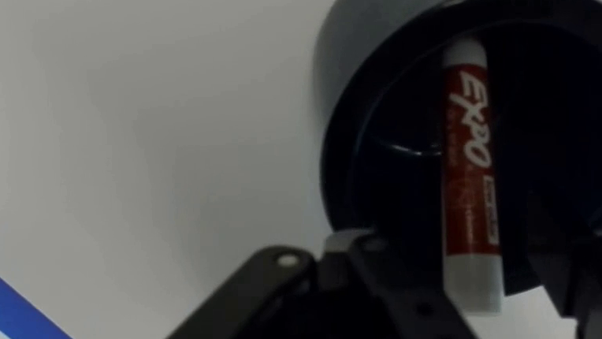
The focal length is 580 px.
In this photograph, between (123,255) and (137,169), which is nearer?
(137,169)

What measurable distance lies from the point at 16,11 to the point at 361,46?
0.142 metres

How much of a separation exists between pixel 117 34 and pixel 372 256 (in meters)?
0.152

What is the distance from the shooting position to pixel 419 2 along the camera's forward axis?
14.3 cm

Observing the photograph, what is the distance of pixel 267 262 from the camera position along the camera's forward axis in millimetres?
120

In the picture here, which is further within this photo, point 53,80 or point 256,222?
point 256,222

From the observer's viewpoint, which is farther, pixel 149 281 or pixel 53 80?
pixel 149 281

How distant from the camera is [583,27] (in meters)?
0.139

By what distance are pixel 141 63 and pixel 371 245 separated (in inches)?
5.68

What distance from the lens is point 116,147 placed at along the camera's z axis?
0.251 metres

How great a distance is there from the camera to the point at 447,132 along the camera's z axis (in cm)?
17.9

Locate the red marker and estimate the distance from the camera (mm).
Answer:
[466, 175], 172 mm

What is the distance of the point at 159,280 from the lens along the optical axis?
0.945 ft

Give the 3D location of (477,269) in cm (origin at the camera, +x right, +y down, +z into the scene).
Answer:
(5.1, 2.9, 16.4)

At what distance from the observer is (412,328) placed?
3.59 inches

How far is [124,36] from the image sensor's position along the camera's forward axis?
0.746ft

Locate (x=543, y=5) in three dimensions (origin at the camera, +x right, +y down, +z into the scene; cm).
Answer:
(5.9, -4.0, 13.5)

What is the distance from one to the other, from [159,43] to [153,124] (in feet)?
0.115
